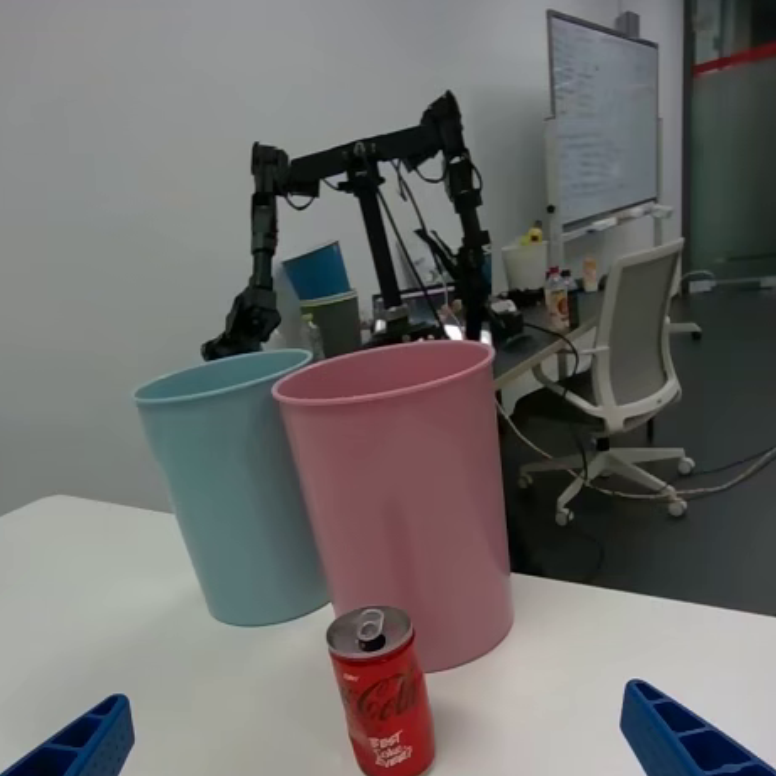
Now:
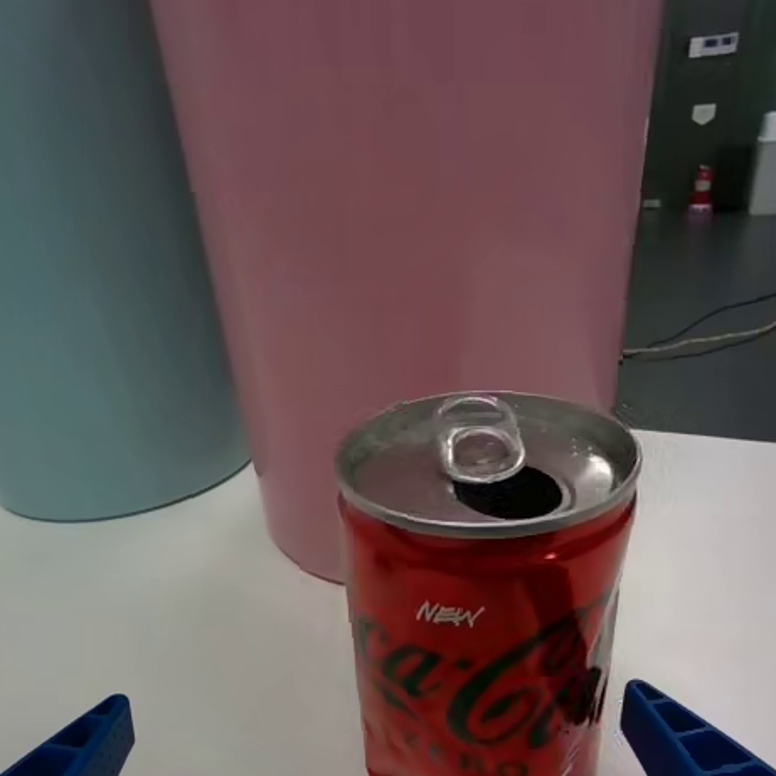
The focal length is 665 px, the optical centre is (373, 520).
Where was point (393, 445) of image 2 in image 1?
[348, 624]
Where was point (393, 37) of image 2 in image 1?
[363, 475]
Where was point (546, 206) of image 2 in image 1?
[431, 519]
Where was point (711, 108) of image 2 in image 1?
out of view
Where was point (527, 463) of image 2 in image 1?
[381, 634]
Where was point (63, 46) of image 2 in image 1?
[253, 431]
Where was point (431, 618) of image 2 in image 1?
[347, 678]
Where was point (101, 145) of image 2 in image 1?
[267, 463]
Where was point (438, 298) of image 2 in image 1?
[391, 553]
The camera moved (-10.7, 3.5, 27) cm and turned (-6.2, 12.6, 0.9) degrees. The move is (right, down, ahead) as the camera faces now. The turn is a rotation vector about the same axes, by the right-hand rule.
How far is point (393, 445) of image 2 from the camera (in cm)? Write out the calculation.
Same point in image 1: (348, 624)
Lens distortion: small
With the camera's turn undone = (348, 624) rotated by (6.2, -12.6, -0.9) degrees = (200, 555)
Shift in x = 200 - 393 = -193 px
Pixels from centre = 200 - 373 = -173 px
Depth = (focal length * move right - pixels from centre * move ahead) / shift = (665 * (-10.7) - (-173) * 27) / (-193) = (-7115.5 - (-4671)) / (-193) = -2444.5 / (-193) = 12.7 cm
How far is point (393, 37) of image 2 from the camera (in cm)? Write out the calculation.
Same point in image 1: (363, 475)
Lens distortion: too large to triangulate
Depth ~ 14.9 cm
